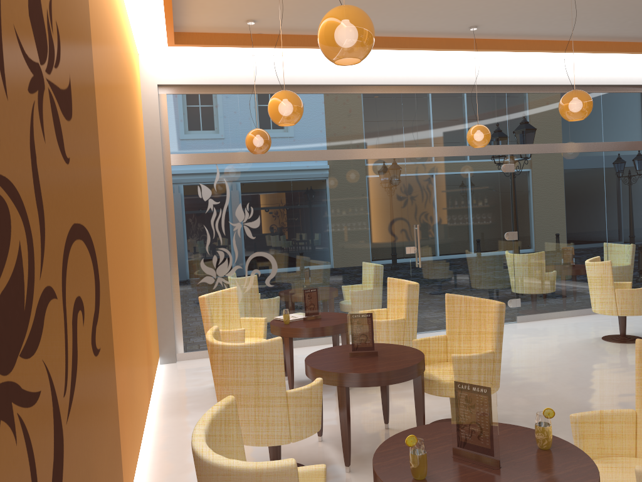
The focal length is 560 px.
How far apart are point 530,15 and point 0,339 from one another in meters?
6.95

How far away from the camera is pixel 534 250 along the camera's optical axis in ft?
27.3

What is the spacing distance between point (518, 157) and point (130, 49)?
554 centimetres

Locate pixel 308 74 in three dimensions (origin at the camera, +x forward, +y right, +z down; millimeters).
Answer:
(7369, -162, -2198)

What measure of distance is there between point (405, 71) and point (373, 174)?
1493 mm

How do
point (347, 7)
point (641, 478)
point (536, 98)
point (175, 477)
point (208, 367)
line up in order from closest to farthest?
point (641, 478) → point (347, 7) → point (175, 477) → point (208, 367) → point (536, 98)

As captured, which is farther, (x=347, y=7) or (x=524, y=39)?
(x=524, y=39)

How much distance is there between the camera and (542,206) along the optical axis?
27.4ft

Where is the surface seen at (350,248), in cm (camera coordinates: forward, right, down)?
(764, 40, 10)

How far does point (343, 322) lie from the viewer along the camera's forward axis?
18.0 ft

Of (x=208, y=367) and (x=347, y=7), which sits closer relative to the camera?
(x=347, y=7)

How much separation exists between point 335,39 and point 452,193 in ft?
18.2

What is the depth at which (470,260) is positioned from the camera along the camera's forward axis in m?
8.08

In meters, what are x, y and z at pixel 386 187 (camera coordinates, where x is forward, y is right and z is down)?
(7.75, 0.91, -0.75)

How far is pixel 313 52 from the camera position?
7.23 m

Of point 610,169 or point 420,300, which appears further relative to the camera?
point 610,169

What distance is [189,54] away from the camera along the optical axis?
700cm

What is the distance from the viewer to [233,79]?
7.14m

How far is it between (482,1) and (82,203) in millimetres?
5303

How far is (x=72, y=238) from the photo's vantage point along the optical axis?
2.15m

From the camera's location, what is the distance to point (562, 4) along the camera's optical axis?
20.9ft

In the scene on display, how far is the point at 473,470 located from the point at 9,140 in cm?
196

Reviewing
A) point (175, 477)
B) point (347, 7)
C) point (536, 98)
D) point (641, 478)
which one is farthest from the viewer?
point (536, 98)
